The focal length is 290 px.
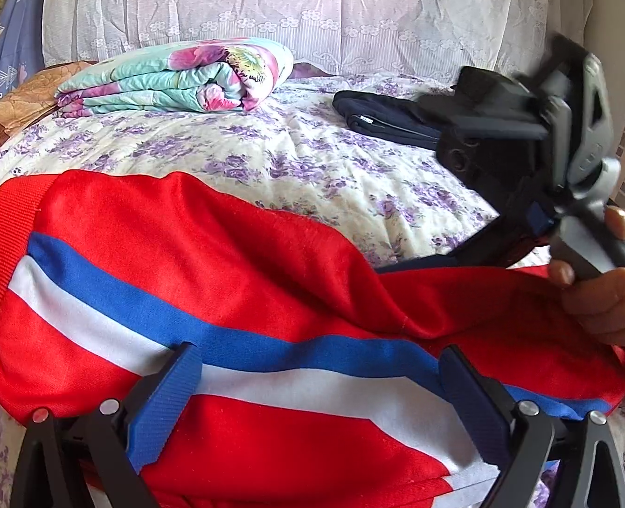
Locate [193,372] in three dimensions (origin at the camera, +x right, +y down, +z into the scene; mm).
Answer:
(-44, 43, 92)

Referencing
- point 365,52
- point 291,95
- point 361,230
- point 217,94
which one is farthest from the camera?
point 365,52

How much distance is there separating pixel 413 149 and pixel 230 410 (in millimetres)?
452

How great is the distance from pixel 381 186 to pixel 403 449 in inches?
10.18

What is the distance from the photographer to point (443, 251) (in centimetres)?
21.9

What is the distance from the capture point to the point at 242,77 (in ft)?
1.194

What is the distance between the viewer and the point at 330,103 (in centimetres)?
58.6

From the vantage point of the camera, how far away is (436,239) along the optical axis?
0.230m

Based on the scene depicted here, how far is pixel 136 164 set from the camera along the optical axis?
23.1 centimetres

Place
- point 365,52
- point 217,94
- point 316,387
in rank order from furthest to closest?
point 365,52
point 217,94
point 316,387

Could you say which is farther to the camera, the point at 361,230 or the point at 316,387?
the point at 361,230

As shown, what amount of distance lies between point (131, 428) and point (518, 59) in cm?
107.1

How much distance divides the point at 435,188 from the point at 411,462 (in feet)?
0.996

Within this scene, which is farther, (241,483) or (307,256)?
(307,256)

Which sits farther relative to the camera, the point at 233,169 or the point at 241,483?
the point at 233,169

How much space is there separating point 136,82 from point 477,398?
56.4 cm

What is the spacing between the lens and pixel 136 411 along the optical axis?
0.196 feet

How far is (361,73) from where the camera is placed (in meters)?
0.691

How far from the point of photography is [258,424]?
0.083 m

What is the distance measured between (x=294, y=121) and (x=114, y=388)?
42.6cm

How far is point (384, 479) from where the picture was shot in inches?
2.78

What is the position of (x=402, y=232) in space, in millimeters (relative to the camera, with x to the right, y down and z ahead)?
(73, -18, 226)

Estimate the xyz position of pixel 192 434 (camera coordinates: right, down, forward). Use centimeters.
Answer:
(-4.0, 5.8, 7.4)
